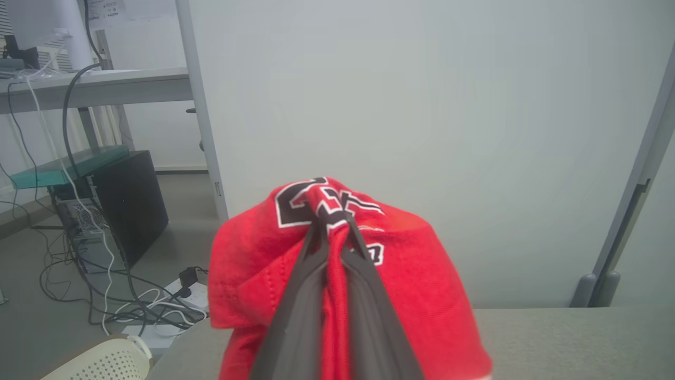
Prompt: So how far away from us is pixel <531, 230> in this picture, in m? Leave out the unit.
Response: 0.627

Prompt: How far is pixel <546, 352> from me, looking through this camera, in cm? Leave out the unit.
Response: 31.3

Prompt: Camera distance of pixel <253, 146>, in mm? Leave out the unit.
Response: 573

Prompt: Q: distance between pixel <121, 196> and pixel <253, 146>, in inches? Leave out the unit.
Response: 28.0

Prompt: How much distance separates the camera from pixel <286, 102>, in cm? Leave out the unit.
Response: 52.6

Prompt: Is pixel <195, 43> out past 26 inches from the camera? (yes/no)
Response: no

